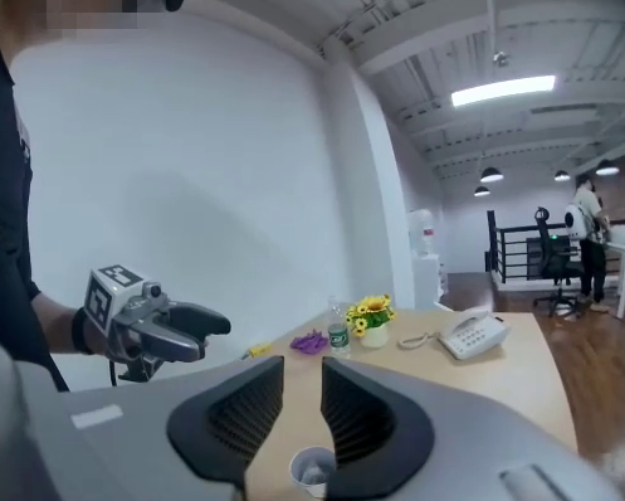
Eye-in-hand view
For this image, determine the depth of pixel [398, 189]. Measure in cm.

152.8

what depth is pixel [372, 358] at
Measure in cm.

56.8

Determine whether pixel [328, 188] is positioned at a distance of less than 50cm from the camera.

No.

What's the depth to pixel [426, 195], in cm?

383.3

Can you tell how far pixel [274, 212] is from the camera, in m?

0.905

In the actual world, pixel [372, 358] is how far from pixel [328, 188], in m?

1.034

